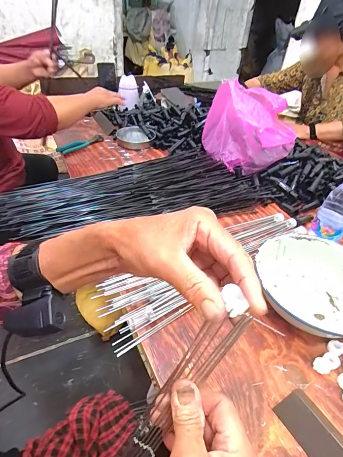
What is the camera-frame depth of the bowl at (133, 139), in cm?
96.6
